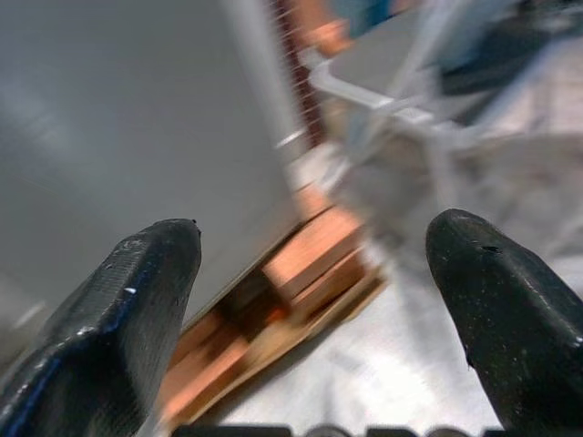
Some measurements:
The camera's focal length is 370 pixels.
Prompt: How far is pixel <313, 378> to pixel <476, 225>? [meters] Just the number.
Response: 0.788

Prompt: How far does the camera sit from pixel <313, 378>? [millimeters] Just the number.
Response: 795

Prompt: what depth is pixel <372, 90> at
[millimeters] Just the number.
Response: 732

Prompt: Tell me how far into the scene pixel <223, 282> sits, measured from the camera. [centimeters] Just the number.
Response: 75.9

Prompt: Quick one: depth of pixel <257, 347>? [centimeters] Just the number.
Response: 84.1

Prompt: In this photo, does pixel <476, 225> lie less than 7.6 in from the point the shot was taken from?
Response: Yes

